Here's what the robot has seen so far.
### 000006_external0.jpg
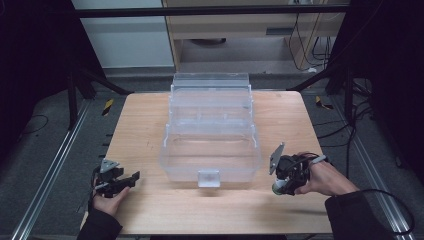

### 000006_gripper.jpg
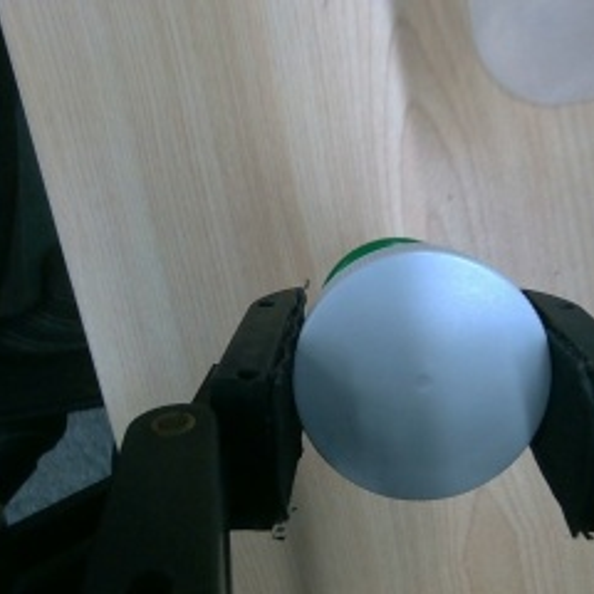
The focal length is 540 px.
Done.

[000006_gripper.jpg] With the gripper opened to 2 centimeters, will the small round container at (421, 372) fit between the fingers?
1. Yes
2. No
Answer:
2
